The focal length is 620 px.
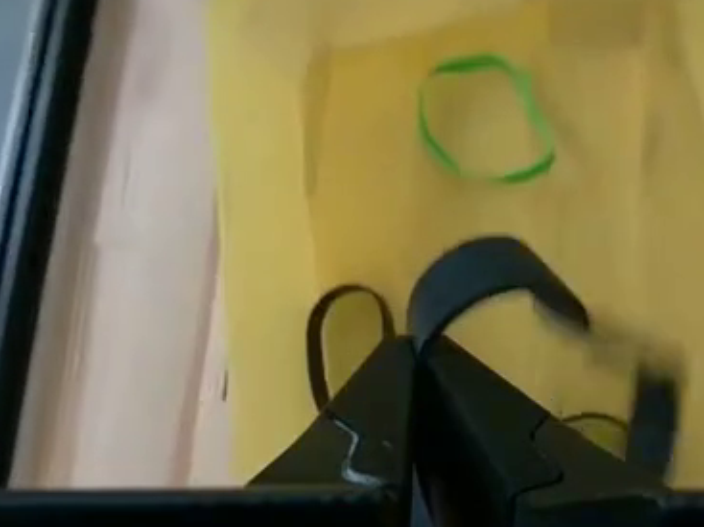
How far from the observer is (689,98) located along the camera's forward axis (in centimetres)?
23.9

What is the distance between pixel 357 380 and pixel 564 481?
0.034 meters

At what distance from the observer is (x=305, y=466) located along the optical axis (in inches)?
2.46

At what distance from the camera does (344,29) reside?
0.279 meters

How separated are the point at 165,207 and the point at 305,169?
7.5 centimetres

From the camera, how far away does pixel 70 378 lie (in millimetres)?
305

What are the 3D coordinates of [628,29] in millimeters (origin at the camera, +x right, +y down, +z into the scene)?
(114, -96, 250)

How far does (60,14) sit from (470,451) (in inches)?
13.27

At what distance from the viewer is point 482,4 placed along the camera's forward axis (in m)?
0.269

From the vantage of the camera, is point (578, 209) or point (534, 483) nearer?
point (534, 483)

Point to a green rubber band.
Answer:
(484, 117)

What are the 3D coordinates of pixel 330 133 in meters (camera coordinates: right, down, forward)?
(-0.009, -0.059, 0.283)

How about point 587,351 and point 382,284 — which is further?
point 382,284

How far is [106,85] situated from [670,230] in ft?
0.919

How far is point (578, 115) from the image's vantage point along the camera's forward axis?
0.251 metres

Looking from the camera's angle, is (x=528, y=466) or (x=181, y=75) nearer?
(x=528, y=466)

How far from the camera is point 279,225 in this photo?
0.264 m

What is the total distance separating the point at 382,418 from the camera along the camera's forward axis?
0.241 feet
